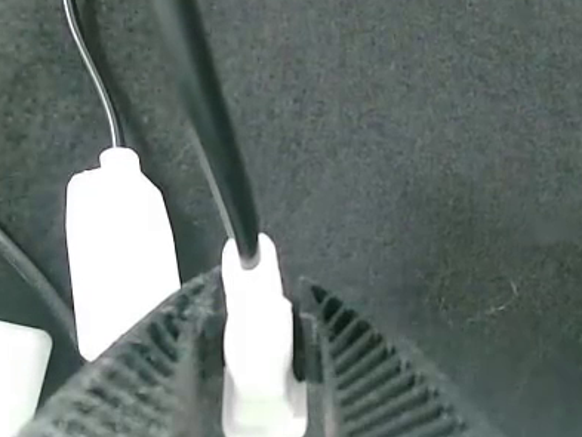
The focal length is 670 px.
1. Tell me which of the surface at column 390, row 160 and the slim white plug near column 258, row 375 is more distant from the lens. Tell me briefly.
Looks like the surface at column 390, row 160.
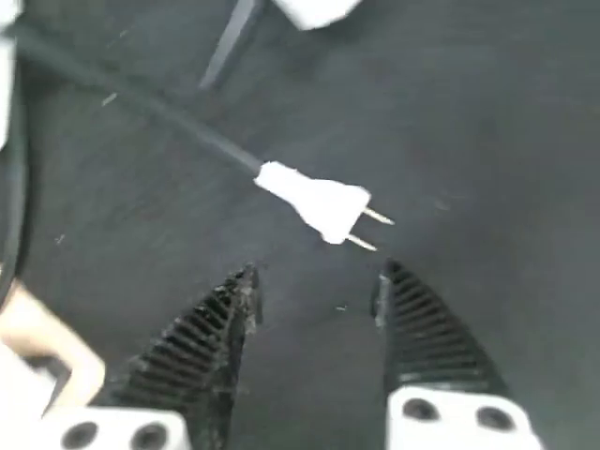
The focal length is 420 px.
2. Tell me which of the surface at column 186, row 330 and the plug near column 319, row 204 is more distant from the lens. Tell me briefly.
Looks like the plug near column 319, row 204.
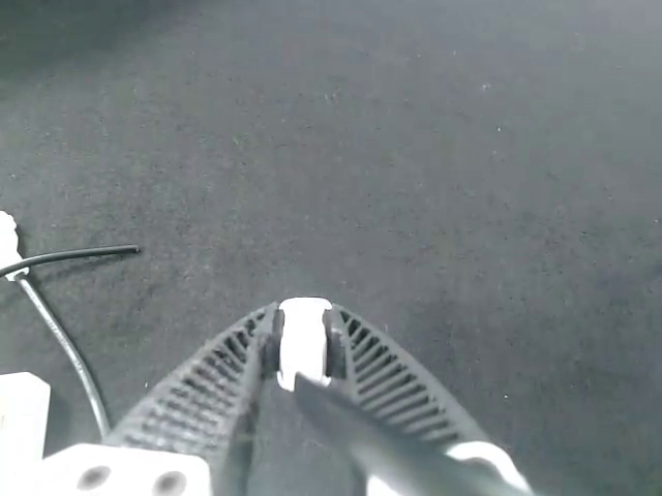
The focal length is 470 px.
3. Tell me which of the white plug near column 303, row 350 and the surface at column 41, row 65 is more distant from the lens. Tell me briefly.
Looks like the surface at column 41, row 65.
